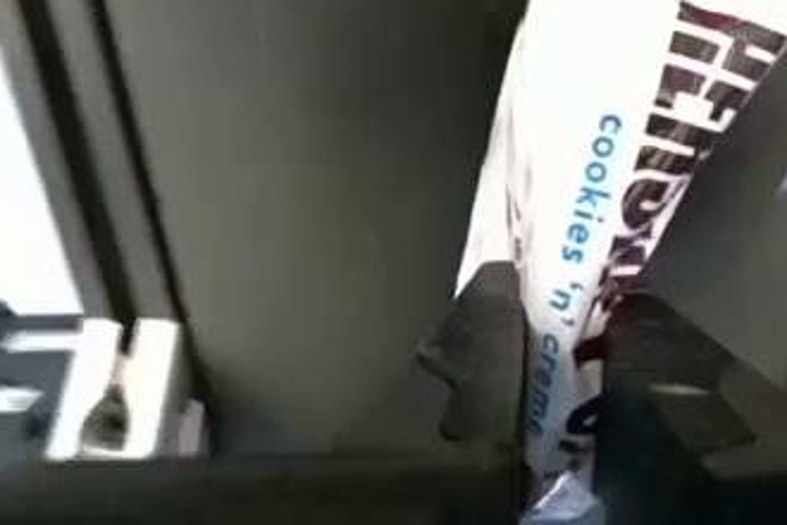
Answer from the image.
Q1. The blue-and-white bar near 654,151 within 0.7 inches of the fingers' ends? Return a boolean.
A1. false

